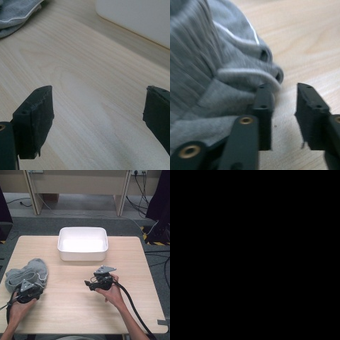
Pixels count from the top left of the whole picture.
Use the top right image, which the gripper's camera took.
Relative to the camera, point (324, 47) is deeper than point (264, 115) by 9.6 cm.
The estimated depth of point (246, 27) from the camera is 14.2 cm.
The camera is separated from point (218, 154) by 6.5 cm.
